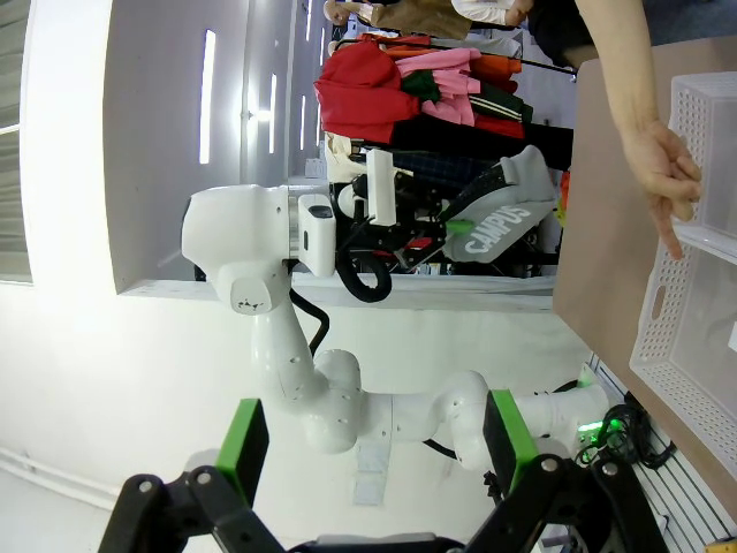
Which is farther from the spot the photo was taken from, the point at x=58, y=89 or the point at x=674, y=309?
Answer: The point at x=58, y=89.
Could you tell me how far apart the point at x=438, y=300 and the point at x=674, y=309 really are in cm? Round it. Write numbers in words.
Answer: One hundred fifty-one centimetres.
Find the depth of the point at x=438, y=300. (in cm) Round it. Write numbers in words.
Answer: Two hundred one centimetres.
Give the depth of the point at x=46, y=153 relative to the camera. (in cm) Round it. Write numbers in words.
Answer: One hundred fifty-seven centimetres.
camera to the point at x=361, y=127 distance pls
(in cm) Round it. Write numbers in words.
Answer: One hundred seventy-five centimetres.
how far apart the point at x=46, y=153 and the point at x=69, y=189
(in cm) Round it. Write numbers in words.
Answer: Twenty-five centimetres.
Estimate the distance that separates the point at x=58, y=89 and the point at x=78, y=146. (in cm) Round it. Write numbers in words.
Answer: Thirty-four centimetres.
